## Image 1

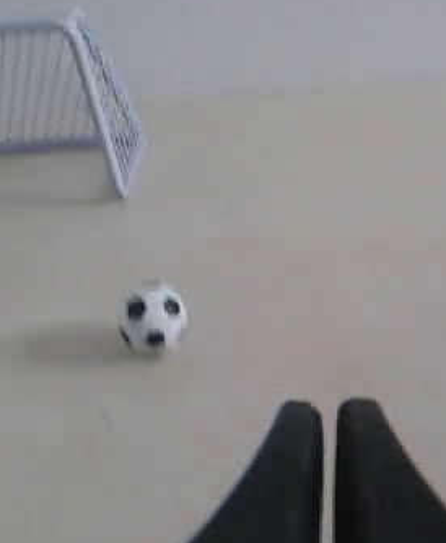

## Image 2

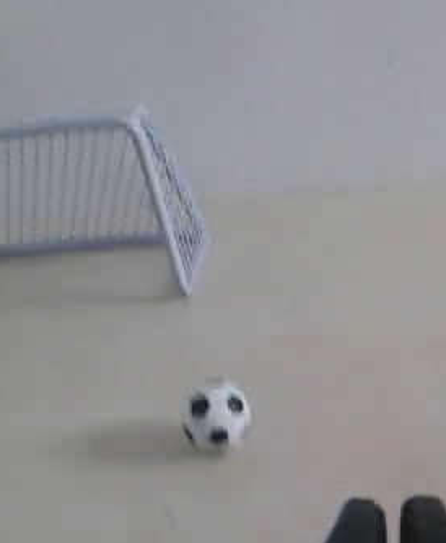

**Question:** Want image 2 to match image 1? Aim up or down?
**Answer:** down

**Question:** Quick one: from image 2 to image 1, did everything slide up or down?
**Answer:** up

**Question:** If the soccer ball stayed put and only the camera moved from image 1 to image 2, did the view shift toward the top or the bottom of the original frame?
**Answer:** the top

